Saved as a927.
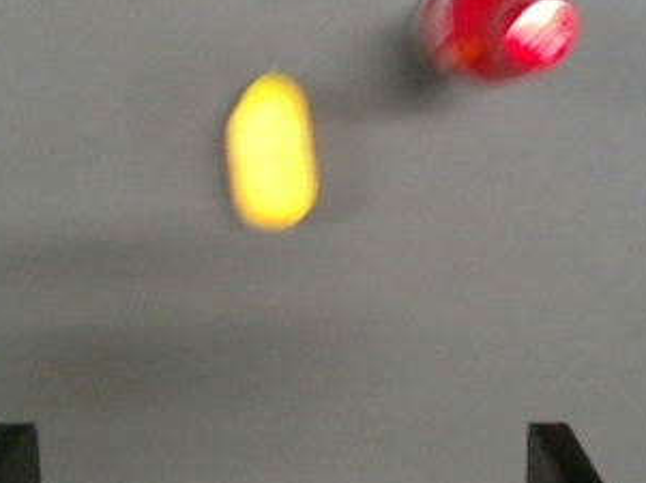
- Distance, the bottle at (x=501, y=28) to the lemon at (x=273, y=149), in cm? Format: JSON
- {"estimate_cm": 15.8}
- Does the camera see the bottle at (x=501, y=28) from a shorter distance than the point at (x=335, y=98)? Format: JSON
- {"estimate": true}
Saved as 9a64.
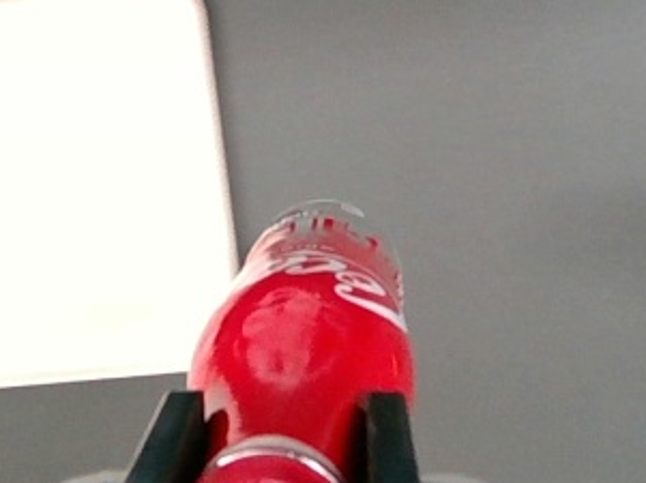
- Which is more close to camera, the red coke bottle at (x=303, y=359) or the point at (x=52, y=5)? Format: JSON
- {"estimate": "red coke bottle at (x=303, y=359)"}
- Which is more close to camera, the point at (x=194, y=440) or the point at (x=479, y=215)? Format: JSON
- {"estimate": "point at (x=194, y=440)"}
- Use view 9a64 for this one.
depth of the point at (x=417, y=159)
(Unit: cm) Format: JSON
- {"estimate_cm": 52.8}
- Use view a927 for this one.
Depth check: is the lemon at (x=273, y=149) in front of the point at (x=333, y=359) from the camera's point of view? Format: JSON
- {"estimate": true}
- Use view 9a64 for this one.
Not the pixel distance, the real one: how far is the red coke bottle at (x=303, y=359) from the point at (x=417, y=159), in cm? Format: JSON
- {"estimate_cm": 38.8}
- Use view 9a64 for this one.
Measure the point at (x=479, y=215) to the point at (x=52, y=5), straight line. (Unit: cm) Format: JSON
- {"estimate_cm": 30.5}
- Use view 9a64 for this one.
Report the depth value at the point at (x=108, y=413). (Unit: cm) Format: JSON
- {"estimate_cm": 57.5}
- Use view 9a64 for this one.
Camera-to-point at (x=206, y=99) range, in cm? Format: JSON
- {"estimate_cm": 52.4}
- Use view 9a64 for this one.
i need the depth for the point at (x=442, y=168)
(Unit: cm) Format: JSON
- {"estimate_cm": 52.9}
